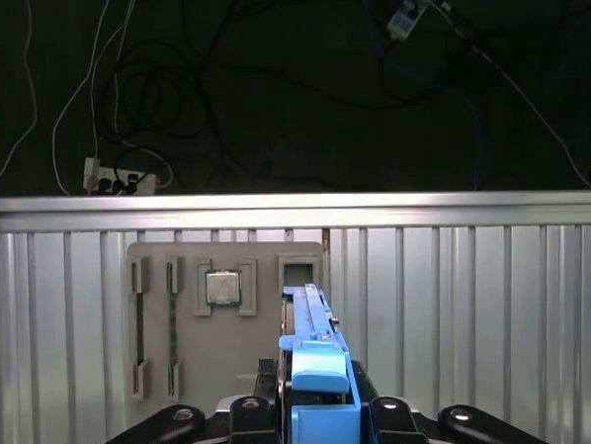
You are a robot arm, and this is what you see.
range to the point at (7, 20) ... 125cm.
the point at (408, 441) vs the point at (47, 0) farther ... The point at (47, 0).
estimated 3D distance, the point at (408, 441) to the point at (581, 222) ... 45cm.
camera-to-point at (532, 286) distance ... 43cm.
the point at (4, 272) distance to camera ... 41cm.
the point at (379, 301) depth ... 43cm.
